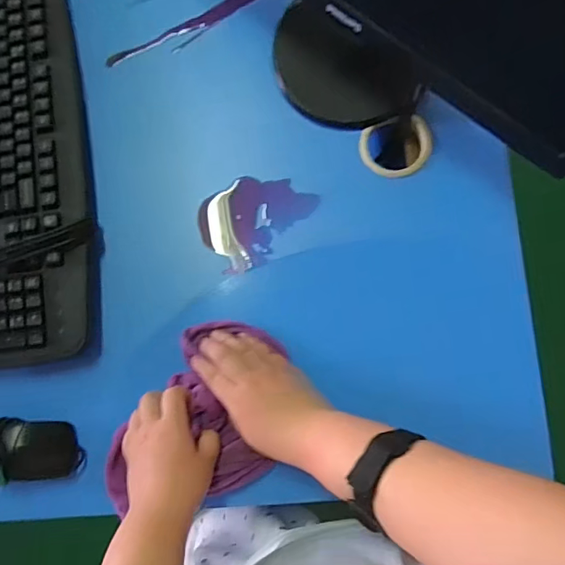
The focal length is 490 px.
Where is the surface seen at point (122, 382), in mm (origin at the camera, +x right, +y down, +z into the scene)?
(-174, 109, 505)

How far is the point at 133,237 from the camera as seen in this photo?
0.527 meters

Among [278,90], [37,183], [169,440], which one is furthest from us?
[278,90]

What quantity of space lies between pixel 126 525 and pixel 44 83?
46.0cm

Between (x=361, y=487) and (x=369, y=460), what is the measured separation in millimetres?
20

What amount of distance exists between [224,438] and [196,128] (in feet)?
1.113

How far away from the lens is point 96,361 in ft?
1.627

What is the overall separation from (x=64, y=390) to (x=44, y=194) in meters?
0.207

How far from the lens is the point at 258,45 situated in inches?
22.02

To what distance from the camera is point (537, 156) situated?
1.473ft

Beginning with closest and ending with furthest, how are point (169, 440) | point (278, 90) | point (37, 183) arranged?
point (169, 440), point (37, 183), point (278, 90)

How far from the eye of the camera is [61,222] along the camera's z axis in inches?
19.37

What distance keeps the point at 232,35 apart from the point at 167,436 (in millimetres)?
434

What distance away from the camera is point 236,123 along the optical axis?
1.822 feet

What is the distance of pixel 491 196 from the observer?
51.6 cm

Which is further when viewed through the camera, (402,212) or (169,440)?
(402,212)

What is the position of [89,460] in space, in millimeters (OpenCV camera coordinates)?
(-206, 190, 484)

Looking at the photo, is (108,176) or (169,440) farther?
(108,176)

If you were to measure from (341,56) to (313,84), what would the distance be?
36 mm

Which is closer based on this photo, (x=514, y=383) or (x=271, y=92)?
(x=514, y=383)

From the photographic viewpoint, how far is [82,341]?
1.598ft

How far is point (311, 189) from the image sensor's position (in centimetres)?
53.3

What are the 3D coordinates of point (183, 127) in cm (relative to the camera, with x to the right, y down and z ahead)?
(-11.2, -17.1, 55.8)
